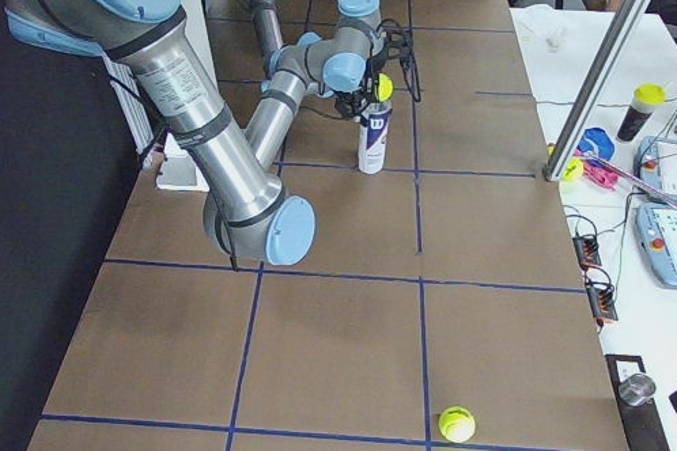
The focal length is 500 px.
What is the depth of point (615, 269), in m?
1.381
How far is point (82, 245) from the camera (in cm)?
135.6
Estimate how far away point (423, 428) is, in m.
1.027
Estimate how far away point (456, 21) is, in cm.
196.4
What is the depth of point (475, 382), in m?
1.085
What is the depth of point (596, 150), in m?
1.649
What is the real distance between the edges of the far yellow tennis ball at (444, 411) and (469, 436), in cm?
6.8
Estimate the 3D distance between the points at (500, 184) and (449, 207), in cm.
18.3
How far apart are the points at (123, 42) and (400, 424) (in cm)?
81.8
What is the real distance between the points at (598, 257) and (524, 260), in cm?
26.8
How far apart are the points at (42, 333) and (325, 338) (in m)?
0.679
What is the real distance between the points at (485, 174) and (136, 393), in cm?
110.4
